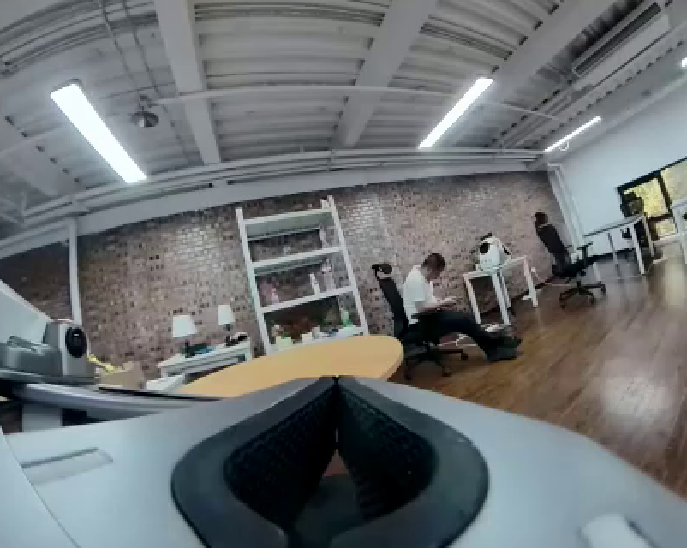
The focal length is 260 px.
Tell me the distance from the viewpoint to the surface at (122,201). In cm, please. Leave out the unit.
249.9

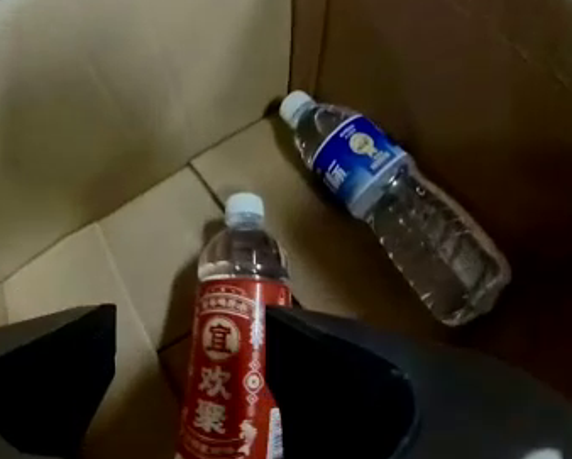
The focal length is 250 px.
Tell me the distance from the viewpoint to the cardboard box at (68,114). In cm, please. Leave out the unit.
10.9

